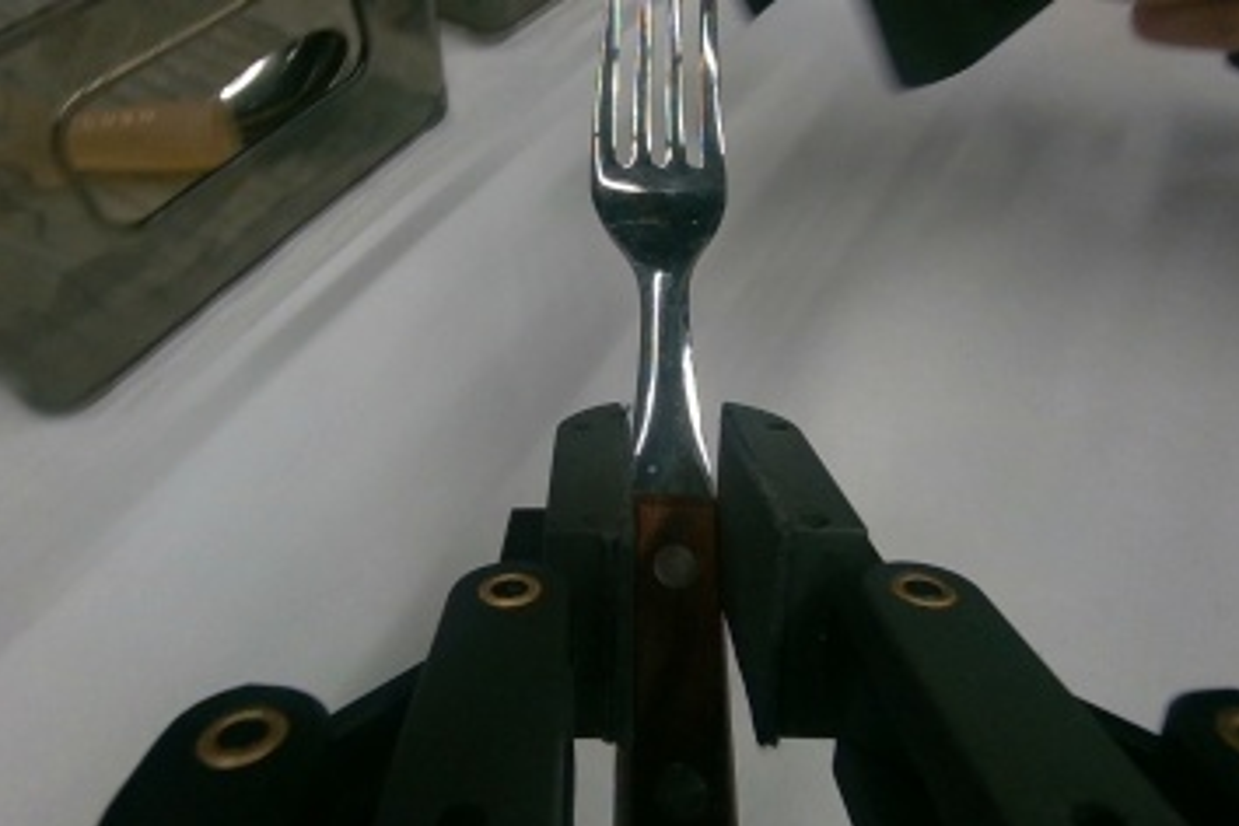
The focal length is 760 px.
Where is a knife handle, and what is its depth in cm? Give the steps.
Pixel: (166, 138)
Edge pixels: (64, 138), (239, 138)
Apparent span = 239 - 64 = 175 px
Physical span ≈ 3.9 cm
Depth = focal length · physical span / apparent span = 760 · 3.9 / 175 = 16.9 cm
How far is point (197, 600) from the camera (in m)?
0.154
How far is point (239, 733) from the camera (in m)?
0.057
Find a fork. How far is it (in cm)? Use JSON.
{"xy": [656, 190], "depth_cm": 11.4}
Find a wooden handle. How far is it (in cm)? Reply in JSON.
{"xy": [677, 785], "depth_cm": 7.5}
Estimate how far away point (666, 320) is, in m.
0.104
